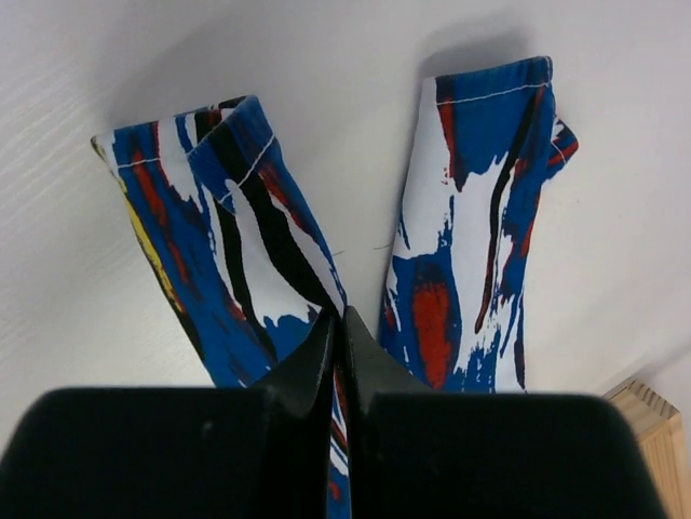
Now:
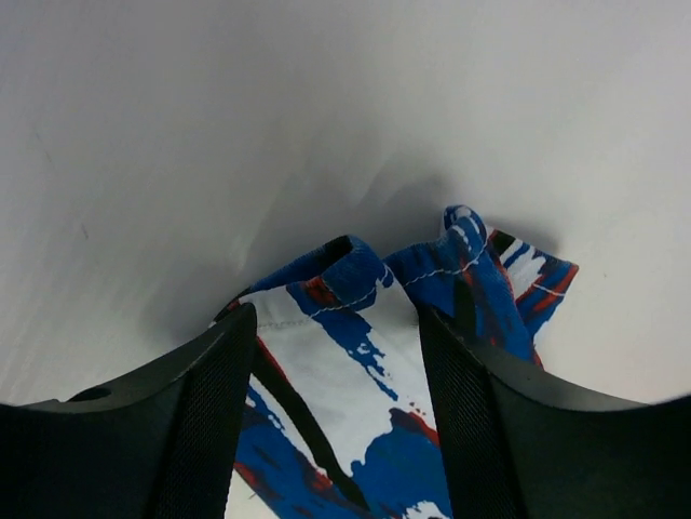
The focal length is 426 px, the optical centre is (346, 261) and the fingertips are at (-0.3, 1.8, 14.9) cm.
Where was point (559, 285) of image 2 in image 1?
[565, 150]
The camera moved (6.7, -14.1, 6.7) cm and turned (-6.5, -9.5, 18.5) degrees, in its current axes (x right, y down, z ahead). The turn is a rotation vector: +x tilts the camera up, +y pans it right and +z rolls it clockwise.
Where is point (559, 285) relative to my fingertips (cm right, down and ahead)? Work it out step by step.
In image 1: (565, 150)
Lens distortion: small
With the camera's turn undone = (565, 150) rotated by (6.5, 9.5, -18.5) degrees = (612, -5)
Shift in y = -5 - 285 = -290 px
Pixels from centre = -5 - 261 = -266 px
Depth = (focal length * move down - pixels from centre * move ahead) / shift = (426 * (-14.1) - (-266) * 6.7) / (-290) = (-6006.6 - (-1782.2)) / (-290) = -4224.4 / (-290) = 14.6 cm
Right of the camera = (x - centre x) * depth / focal length = (559 - 346) * 14.6 / 426 = 7.3 cm
Down from the camera = (y - centre y) * depth / focal length = (285 - 261) * 14.6 / 426 = 0.8 cm
Offset = (right, down, depth) - fingertips = (7.3, 0.8, 14.6) - (-0.3, 1.8, 14.9) = (7.6, -1.0, -0.3) cm
Is that point where the fingertips would close? no
